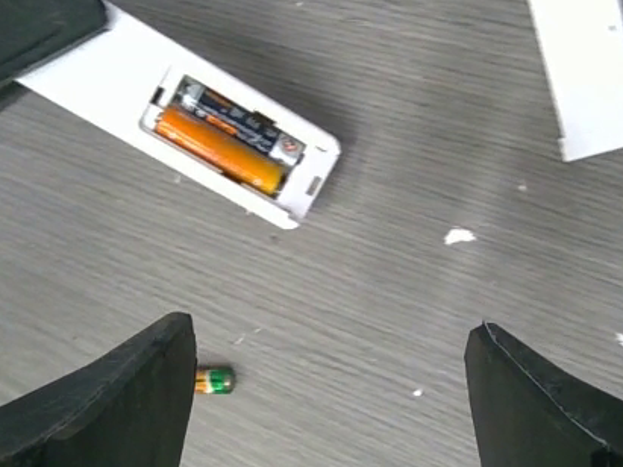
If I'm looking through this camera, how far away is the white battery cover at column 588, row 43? About 19.1 centimetres from the camera.
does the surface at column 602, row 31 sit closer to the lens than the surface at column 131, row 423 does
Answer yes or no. no
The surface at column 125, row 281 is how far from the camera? 29.6 centimetres.
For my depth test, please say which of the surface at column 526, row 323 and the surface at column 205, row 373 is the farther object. The surface at column 205, row 373, it's more distant.
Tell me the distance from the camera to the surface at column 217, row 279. Close to 27.3 centimetres.
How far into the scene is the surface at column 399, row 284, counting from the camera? 23.7 centimetres, roughly.
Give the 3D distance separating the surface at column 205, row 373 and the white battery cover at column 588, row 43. Close to 19.2 centimetres.
